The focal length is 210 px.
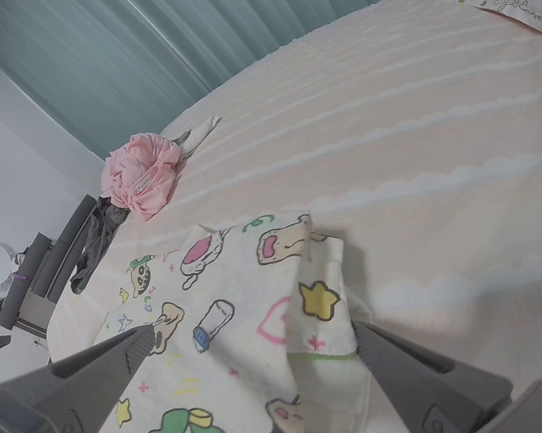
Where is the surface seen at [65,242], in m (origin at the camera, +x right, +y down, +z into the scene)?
(-2.028, 0.247, 1.466)

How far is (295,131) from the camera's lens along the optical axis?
27.4 centimetres

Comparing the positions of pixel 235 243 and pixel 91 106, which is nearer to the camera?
pixel 235 243

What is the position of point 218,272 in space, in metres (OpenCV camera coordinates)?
(-0.030, 0.033, 0.118)

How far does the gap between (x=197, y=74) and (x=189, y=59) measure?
4.60 inches

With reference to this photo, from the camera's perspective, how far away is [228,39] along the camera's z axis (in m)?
1.056

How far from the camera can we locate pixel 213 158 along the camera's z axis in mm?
383

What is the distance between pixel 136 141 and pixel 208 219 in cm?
33.7

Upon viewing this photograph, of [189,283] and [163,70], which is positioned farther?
[163,70]

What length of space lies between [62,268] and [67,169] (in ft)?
3.461

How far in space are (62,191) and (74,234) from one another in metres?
0.650

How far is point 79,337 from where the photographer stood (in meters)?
0.288

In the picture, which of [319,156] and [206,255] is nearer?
[206,255]

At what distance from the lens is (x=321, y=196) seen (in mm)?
183

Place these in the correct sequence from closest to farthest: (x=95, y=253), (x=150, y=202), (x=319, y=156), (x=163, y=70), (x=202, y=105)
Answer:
(x=319, y=156) → (x=150, y=202) → (x=95, y=253) → (x=202, y=105) → (x=163, y=70)

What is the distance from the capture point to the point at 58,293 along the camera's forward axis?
122.5 cm

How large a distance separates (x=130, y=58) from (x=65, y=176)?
143.4 centimetres

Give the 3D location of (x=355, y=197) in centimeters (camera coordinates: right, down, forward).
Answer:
(6.8, -1.5, 16.4)

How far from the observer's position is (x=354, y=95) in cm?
25.4

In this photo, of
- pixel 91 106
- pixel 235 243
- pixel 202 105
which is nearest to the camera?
pixel 235 243

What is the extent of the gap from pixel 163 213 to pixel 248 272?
1.094 ft

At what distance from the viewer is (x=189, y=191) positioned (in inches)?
13.95

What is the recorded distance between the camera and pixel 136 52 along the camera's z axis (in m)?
1.073
